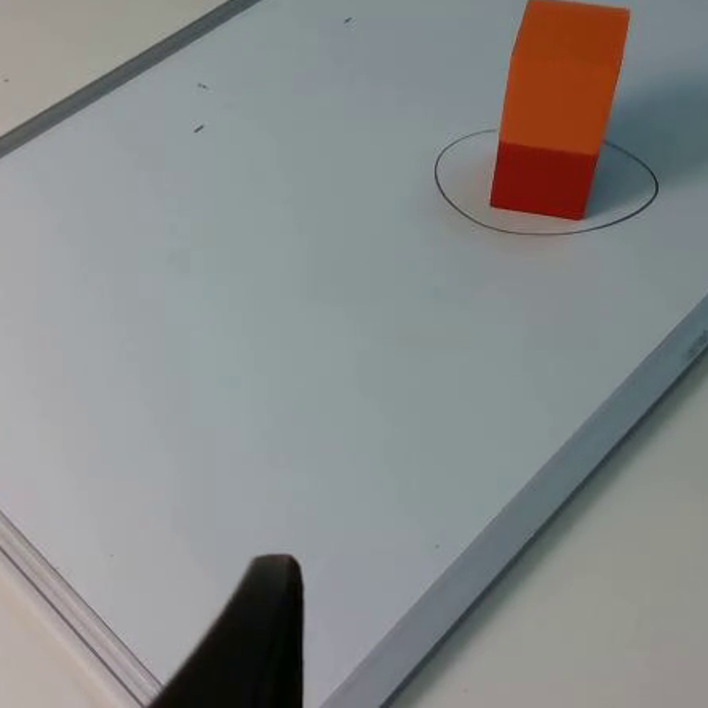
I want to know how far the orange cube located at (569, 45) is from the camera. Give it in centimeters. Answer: 45.5 centimeters
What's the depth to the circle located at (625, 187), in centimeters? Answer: 54.1 centimeters
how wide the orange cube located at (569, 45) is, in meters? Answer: 0.049 meters
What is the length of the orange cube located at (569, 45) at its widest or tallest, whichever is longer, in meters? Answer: 0.108 meters
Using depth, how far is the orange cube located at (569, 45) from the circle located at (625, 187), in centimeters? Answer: 11.2 centimeters
